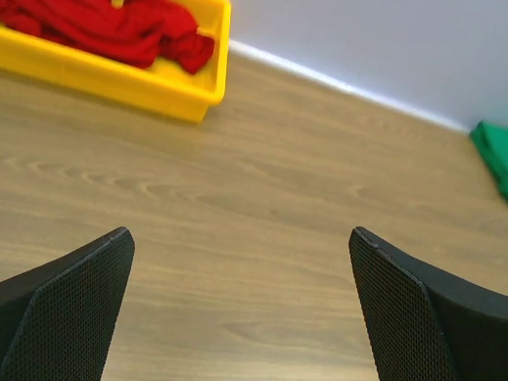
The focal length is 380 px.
| forward fingertip travel left to the yellow tray at (161, 88) | 301 mm |
| the yellow tray at (161, 88) left or right of hand | left |
